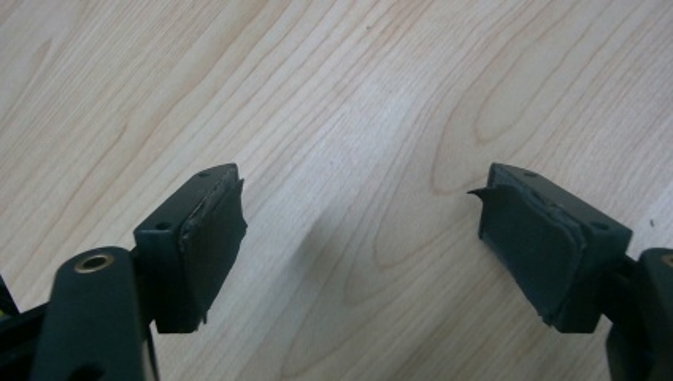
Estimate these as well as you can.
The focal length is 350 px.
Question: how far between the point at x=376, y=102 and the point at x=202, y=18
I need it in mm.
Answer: Around 100mm, point to point.

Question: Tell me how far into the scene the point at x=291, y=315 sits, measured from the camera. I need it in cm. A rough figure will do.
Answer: Its depth is about 11cm.

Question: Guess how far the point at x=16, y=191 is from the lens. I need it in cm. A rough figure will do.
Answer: About 17cm from the camera.

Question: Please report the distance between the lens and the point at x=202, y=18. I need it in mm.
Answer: Approximately 163mm.

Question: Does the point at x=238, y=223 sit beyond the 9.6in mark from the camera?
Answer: No

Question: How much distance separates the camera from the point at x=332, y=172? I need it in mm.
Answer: It's 123mm away.

